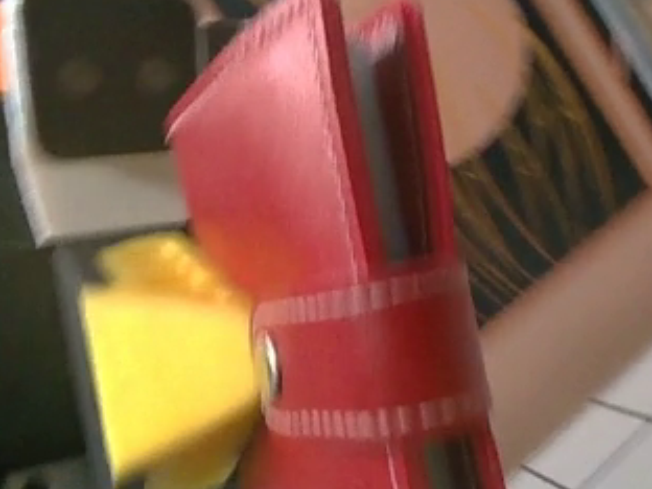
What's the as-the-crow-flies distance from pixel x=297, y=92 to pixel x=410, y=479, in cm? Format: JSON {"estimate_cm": 5.4}
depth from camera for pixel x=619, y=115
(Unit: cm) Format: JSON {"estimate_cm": 91.2}
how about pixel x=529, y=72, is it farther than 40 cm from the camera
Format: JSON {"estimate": true}
